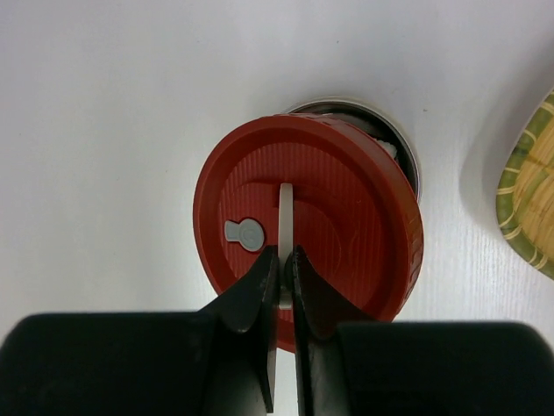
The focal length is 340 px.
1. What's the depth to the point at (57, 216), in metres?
0.335 m.
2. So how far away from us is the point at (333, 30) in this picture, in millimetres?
244 mm.
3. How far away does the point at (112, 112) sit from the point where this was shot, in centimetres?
29.8 cm.
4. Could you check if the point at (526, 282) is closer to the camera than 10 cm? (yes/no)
No.
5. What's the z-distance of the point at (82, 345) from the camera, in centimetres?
3.3 cm.
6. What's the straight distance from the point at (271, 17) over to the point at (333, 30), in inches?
1.9 in.
